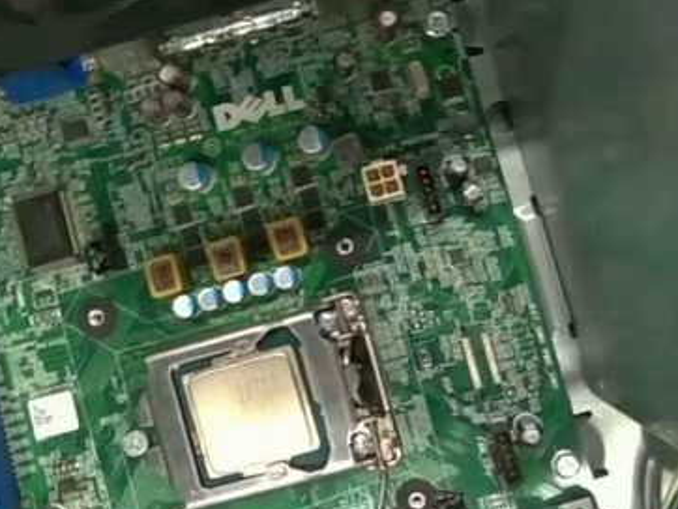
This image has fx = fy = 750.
**What is the distance between the camera and the point at column 568, row 186?**
7.1 inches.

**Tell me how far into the scene the point at column 199, row 362 sits, measured from the camera.**
8.3 inches.

**What's the depth to the point at column 472, row 468?**
8.3 inches.

**If you measured straight from the point at column 547, row 246 to the point at column 62, row 214 with a ruler, what would you get?**
5.6 inches.

**What is the depth value of the point at column 6, row 163?**
8.8 inches.

**How far away from the viewer does the point at column 512, row 165 sit?**
8.7 inches.

